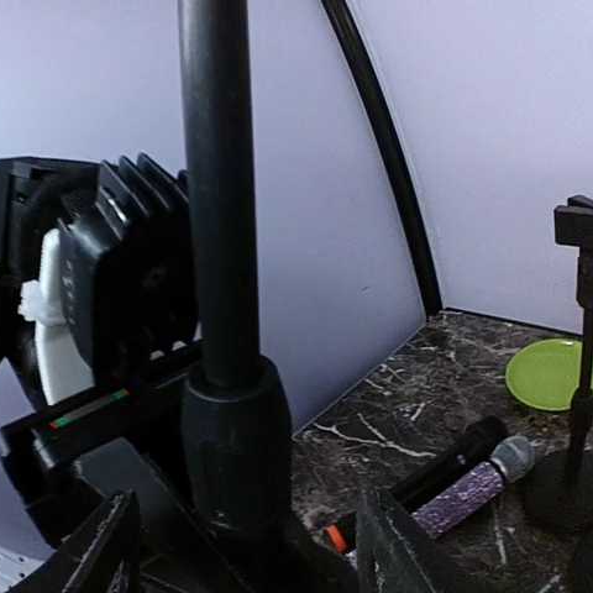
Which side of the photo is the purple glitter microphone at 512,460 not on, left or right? left
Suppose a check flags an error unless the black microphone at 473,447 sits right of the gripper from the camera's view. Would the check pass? yes
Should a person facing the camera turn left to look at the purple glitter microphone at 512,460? yes
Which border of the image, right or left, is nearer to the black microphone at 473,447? right
